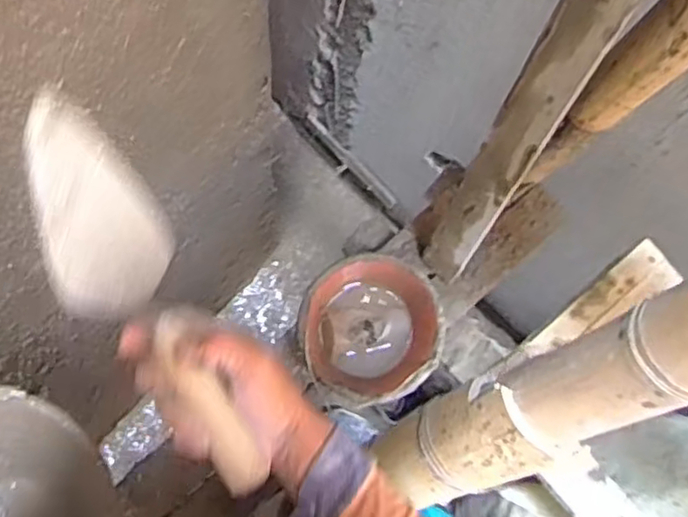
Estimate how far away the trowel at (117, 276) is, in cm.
49.7
